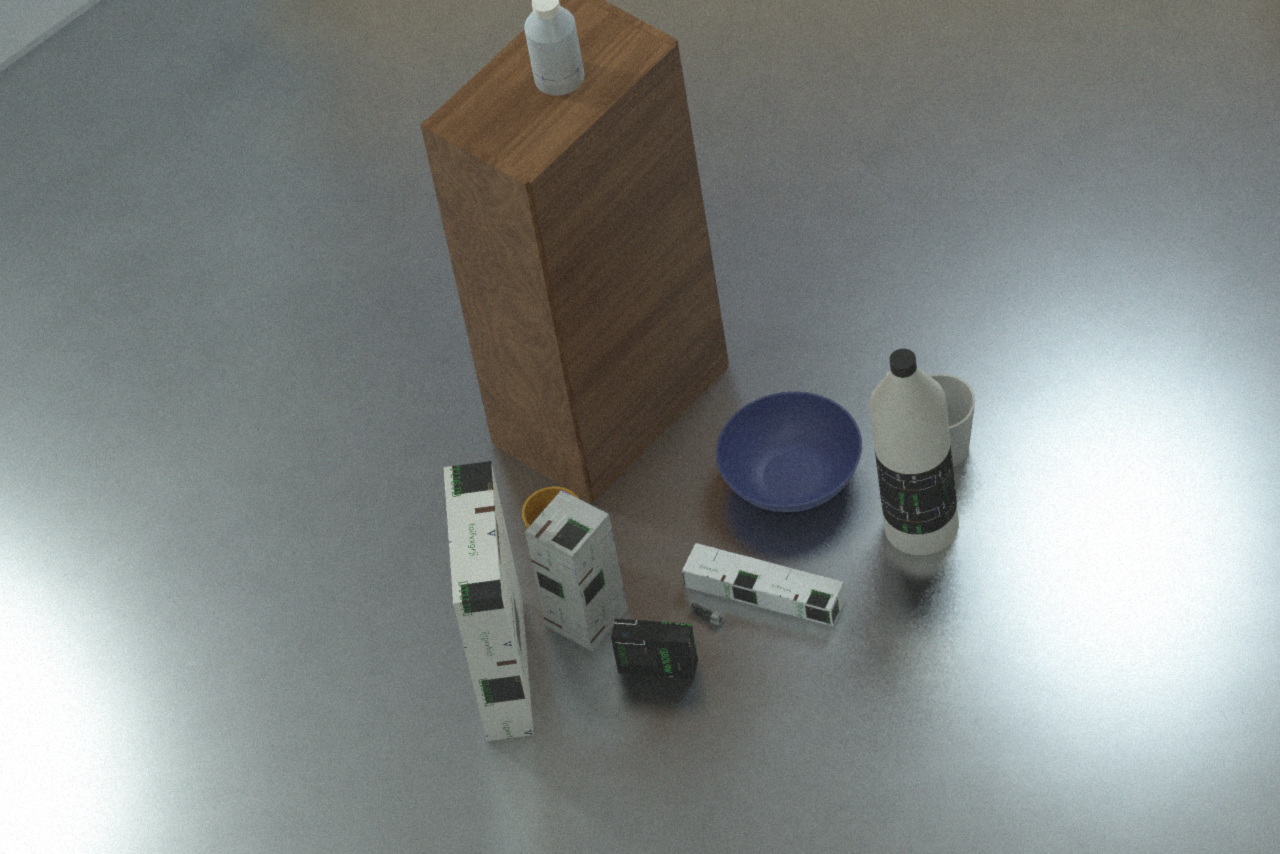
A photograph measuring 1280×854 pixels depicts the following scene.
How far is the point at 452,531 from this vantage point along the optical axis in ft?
17.719

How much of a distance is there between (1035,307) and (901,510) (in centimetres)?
40.8

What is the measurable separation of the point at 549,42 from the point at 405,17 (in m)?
1.003

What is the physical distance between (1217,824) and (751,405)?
79.4cm

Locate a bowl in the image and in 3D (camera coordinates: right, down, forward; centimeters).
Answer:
[789, 451], at (17.9, 2.9, 575.6)

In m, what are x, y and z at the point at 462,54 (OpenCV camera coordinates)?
(-0.231, -0.484, 6.235)

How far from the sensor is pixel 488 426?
19.011 feet

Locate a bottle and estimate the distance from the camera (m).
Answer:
(554, 48), 5.320 m

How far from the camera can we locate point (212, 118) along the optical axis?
20.390 ft

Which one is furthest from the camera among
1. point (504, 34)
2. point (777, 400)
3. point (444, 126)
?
point (504, 34)

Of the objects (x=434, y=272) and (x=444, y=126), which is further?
(x=434, y=272)

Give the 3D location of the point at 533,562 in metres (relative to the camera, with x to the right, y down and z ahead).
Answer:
(-0.123, 0.156, 5.538)

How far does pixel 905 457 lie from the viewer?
549.8cm

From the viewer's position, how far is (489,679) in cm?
545.3

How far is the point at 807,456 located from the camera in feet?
18.859

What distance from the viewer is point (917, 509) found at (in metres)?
5.573

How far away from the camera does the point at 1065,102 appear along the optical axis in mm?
6061

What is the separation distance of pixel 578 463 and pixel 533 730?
1.128 ft

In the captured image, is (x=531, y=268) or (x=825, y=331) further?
(x=825, y=331)
